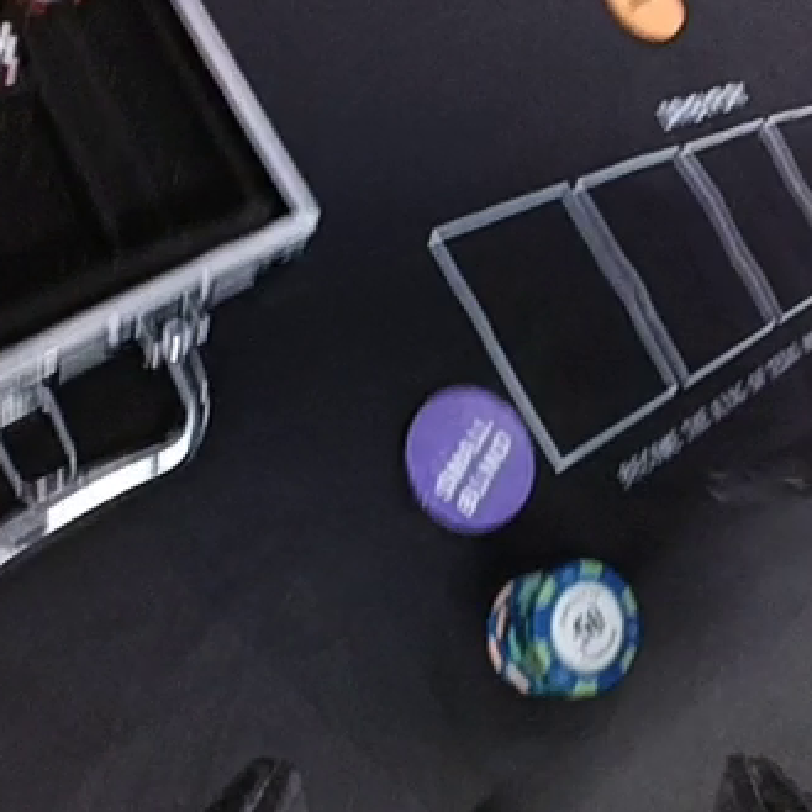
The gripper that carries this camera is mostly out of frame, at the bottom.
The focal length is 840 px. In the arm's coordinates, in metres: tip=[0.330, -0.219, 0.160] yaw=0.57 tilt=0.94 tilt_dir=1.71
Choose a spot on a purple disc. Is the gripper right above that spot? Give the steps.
Purple disc: pixel (470, 445)
Spot straight below the gripper: (246, 728)
Offset right in the image: about 0.068 m
Offset up in the image: about 0.094 m
Image right, in the arm's axes = (cos(yaw), sin(yaw)) = (cos(0.57), sin(0.57)) = (0.842, 0.540)
Image up, in the arm's axes = (-sin(yaw), cos(yaw)) = (-0.540, 0.842)
Move = offset right * image right + offset up * image up = 0.068 * (0.842, 0.540) + 0.094 * (-0.540, 0.842) = (0.006, 0.116) m
New position = tip + move = (0.330, -0.219) + (0.006, 0.116) = (0.336, -0.103) m
Distance to move = sqrt(0.006^2 + 0.116^2) = 0.116 m
Lined up (within 0.02 m)? 0.116 >= 0.02, so no
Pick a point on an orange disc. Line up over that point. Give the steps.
Orange disc: pixel (645, 1)
Spot straight below the gripper: (246, 728)
Offset right in the image: about 0.161 m
Offset up in the image: about 0.348 m
Image right, in the arm's axes = (cos(yaw), sin(yaw)) = (cos(0.57), sin(0.57)) = (0.842, 0.540)
Image up, in the arm's axes = (-sin(yaw), cos(yaw)) = (-0.540, 0.842)
Move = offset right * image right + offset up * image up = 0.161 * (0.842, 0.540) + 0.348 * (-0.540, 0.842) = (-0.052, 0.380) m
New position = tip + move = (0.330, -0.219) + (-0.052, 0.380) = (0.278, 0.161) m
Distance to move = sqrt((-0.052)^2 + 0.380^2) = 0.384 m
Lined up to begin with (within 0.02 m)? 0.384 >= 0.02, so no
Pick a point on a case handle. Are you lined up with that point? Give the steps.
Case handle: pixel (62, 497)
Spot straight below the gripper: (246, 728)
Offset right in the image: about -0.058 m
Offset up in the image: about 0.057 m
Image right, in the arm's axes = (cos(yaw), sin(yaw)) = (cos(0.57), sin(0.57)) = (0.842, 0.540)
Image up, in the arm's axes = (-sin(yaw), cos(yaw)) = (-0.540, 0.842)
Move = offset right * image right + offset up * image up = -0.058 * (0.842, 0.540) + 0.057 * (-0.540, 0.842) = (-0.080, 0.017) m
New position = tip + move = (0.330, -0.219) + (-0.080, 0.017) = (0.250, -0.202) m
Distance to move = sqrt((-0.080)^2 + 0.017^2) = 0.082 m
Lined up (within 0.02 m)? 0.082 >= 0.02, so no
